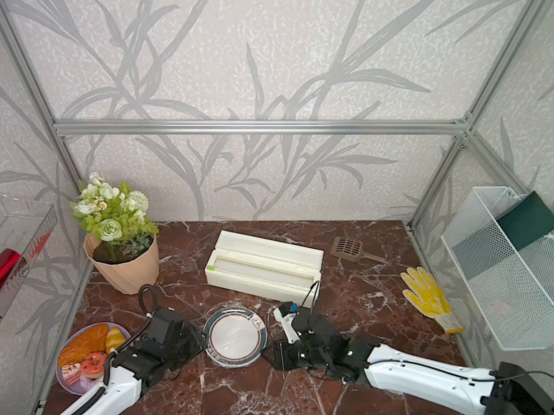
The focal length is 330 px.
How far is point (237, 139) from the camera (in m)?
1.015
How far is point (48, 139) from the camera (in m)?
0.966
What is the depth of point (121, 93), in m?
0.906
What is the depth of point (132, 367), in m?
0.591
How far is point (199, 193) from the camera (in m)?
1.179
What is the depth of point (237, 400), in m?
0.840
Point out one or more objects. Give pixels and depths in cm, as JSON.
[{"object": "yellow rubber glove", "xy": [424, 297], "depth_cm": 101.7}, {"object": "artificial flowers in beige pot", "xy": [120, 241], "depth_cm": 92.8}, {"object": "brown slotted spatula", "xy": [348, 248], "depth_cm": 112.7}]
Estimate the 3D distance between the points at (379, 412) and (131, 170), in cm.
101.1
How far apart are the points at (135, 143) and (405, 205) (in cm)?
97.0
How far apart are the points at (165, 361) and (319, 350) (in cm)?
29.9
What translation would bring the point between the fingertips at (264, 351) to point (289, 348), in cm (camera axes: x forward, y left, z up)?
-8.5, -5.0, 3.3
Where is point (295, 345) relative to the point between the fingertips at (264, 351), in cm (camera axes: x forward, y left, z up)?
-9.3, -6.0, 4.1
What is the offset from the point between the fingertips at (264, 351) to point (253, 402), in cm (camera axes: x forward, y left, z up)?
1.7, 2.7, -13.2
